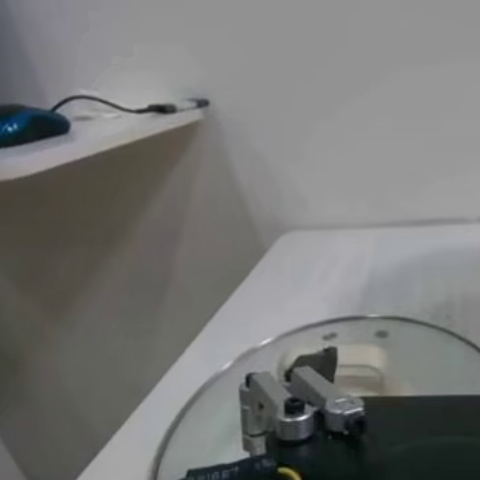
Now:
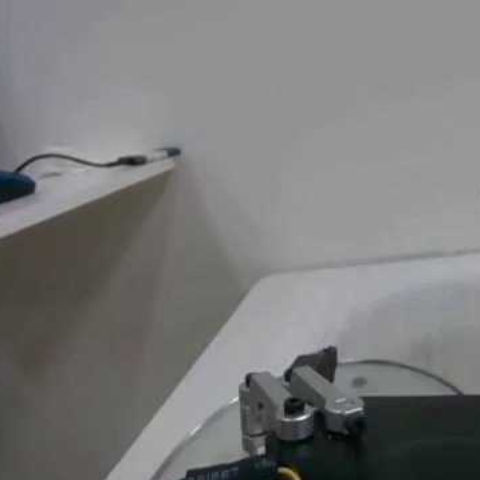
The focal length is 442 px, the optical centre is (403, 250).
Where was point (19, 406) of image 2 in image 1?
[44, 346]
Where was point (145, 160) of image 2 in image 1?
[174, 109]
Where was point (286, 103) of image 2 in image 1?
[317, 59]
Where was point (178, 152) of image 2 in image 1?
[207, 103]
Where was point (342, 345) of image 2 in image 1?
[363, 302]
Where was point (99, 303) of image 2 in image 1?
[123, 250]
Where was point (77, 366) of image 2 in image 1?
[99, 311]
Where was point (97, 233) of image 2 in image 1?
[123, 181]
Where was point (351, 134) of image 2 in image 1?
[381, 94]
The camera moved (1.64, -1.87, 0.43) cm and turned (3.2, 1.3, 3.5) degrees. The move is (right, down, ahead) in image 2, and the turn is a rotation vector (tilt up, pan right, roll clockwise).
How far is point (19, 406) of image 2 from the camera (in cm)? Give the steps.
Same point in image 1: (44, 346)
Lens distortion: too large to triangulate
Estimated depth: about 87.8 cm
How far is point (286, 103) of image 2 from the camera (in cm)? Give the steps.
Same point in image 1: (317, 59)
Lens distortion: small
Corrected for the turn = (317, 59) rotated by (-3.2, -1.3, -3.5) degrees = (298, 93)
Shift in x = 298 - 286 = 12 px
Pixels from centre = 298 - 403 = -105 px
Depth = (focal length * move right - pixels from centre * move ahead) / shift = (442 * 1.64 - (-105) * 0.43) / 12 = (724.88 - (-45.15)) / 12 = 770.03 / 12 = 64.2 cm
